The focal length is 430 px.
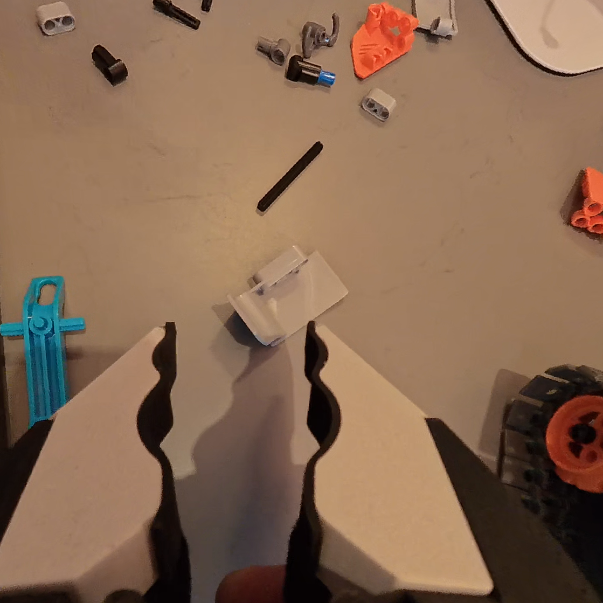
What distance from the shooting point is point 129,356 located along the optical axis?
0.11 meters

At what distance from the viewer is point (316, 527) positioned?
0.07 m

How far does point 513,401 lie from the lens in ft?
0.65

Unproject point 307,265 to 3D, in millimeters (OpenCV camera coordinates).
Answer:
(1, -13, 195)

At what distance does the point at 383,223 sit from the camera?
0.723 feet

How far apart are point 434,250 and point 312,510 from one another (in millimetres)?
174

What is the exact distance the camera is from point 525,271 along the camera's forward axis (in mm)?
234

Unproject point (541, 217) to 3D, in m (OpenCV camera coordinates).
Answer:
(0.119, -0.038, 0.250)

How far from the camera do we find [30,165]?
0.18 meters

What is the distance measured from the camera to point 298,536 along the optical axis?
149 millimetres

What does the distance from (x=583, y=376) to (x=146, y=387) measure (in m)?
0.17

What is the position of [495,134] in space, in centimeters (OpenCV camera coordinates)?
(9.9, -8.3, 26.4)

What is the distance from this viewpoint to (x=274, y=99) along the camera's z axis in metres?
0.23

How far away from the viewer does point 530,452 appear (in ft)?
0.63
